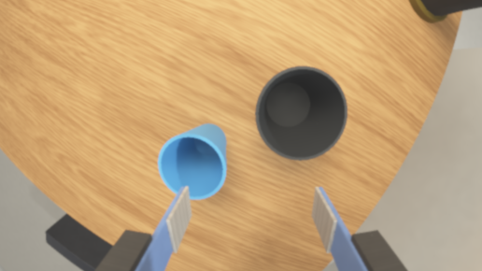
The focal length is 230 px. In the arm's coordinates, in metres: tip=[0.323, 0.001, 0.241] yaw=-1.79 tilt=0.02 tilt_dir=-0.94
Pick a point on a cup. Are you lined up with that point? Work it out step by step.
Cup: at (194, 161)
Spot straight below the gripper: (250, 138)
Gap right in the image ≈ -0.069 m
Gap up in the image ≈ -0.021 m
Image right, in the arm's axes = (cos(yaw), sin(yaw)) = (cos(-1.79), sin(-1.79)) = (-0.217, -0.976)
Image up, in the arm's axes = (-sin(yaw), cos(yaw)) = (0.976, -0.217)
Move = gap right * image right + gap up * image up = -0.069 * (-0.217, -0.976) + (-0.021) * (0.976, -0.217) = (-0.006, 0.072) m
New position = tip + move = (0.323, 0.001) + (-0.006, 0.072) = (0.317, 0.073) m
Length of the move = sqrt((-0.006)^2 + 0.072^2) = 0.072 m
Lined up (within 0.02 m)? 0.072 >= 0.02, so no
